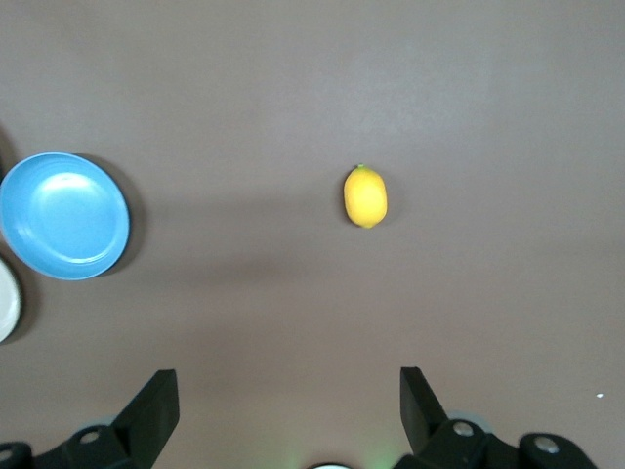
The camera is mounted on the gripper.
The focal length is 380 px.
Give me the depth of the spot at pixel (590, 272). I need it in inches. 23.6in
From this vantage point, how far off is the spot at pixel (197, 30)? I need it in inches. 20.9in
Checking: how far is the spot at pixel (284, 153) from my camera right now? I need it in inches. 22.3in
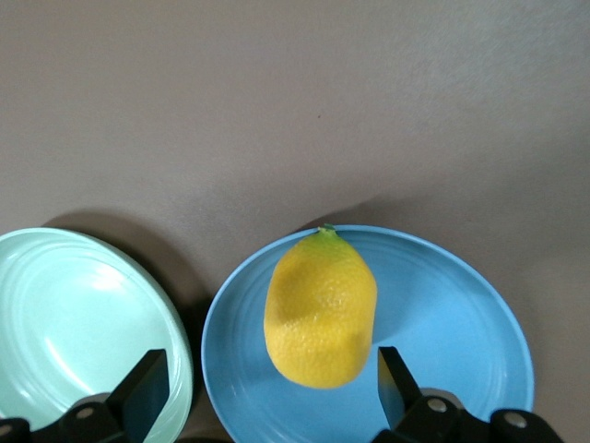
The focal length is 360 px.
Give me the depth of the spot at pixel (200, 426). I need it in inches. 11.1in
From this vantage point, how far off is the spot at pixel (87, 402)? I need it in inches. 4.2in
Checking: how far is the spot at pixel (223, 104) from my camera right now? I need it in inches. 8.5in
